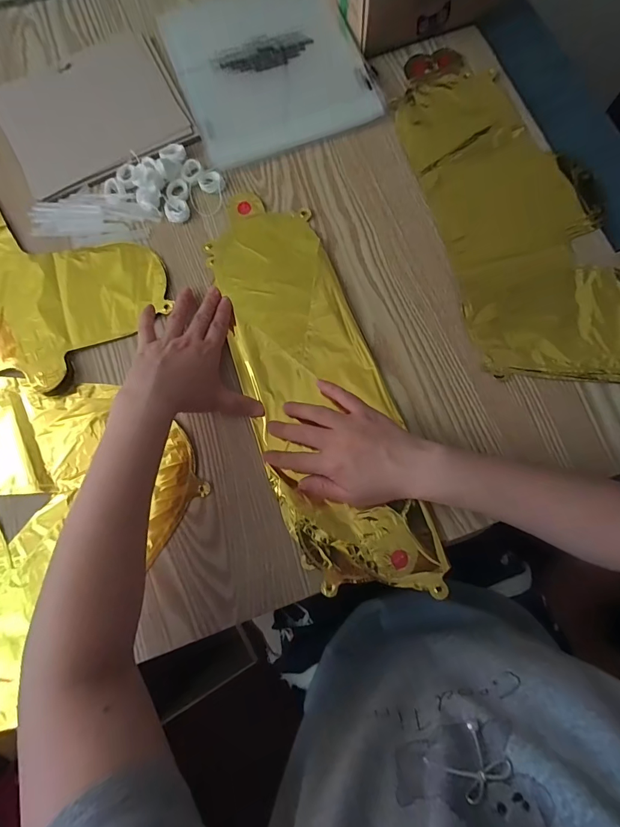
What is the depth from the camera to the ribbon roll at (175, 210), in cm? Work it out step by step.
Edge pixels: (164, 210), (190, 210)
True span parallel to the image plane ≈ 2.9 cm
Span in the image = 190 - 164 = 26 px
Focal length ≈ 390 px
Distance = focal length * true span / span in the image = 390 * 2.9 / 26 = 43.5 cm
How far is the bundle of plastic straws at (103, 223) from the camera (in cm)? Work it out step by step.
Edge pixels: (31, 223), (161, 214)
True span parallel to the image plane ≈ 14.5 cm
Span in the image = sqrt((161 - 31)^2 + (223 - 214)^2) = 130 px
Distance = focal length * true span / span in the image = 390 * 14.5 / 130 = 43.5 cm
